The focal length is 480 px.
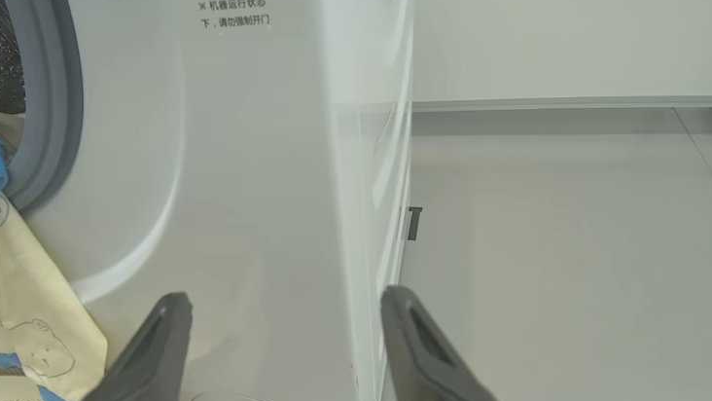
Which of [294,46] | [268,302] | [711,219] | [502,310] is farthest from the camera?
[711,219]

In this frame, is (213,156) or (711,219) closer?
(213,156)

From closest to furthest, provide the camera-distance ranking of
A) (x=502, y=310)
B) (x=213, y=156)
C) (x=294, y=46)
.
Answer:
(x=294, y=46), (x=213, y=156), (x=502, y=310)

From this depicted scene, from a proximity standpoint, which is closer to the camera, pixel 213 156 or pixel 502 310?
pixel 213 156

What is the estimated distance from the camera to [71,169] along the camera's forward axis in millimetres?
284

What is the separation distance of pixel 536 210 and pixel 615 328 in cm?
22.0

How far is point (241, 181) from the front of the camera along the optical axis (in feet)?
0.79

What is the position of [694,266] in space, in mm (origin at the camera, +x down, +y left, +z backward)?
(86, -436, -667)

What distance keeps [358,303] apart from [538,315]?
1.255 ft

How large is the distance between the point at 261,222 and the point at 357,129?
0.238 feet

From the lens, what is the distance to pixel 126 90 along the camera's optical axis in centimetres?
24.1

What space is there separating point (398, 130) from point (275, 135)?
285 millimetres

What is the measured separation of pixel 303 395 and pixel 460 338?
0.890 feet

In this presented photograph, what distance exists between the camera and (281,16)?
18.9cm

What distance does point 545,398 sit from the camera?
52.5 cm

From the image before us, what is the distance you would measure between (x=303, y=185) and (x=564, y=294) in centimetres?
50.8

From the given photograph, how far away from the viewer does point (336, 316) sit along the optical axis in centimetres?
29.6

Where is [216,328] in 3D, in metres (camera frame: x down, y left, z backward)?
(0.091, 0.099, -0.327)

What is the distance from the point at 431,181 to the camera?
834 mm

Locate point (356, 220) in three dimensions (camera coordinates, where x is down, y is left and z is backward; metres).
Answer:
(0.012, 0.000, -0.289)

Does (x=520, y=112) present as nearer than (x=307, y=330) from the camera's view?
No

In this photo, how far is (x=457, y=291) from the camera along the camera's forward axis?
64.5 centimetres

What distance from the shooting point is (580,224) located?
73.7 cm
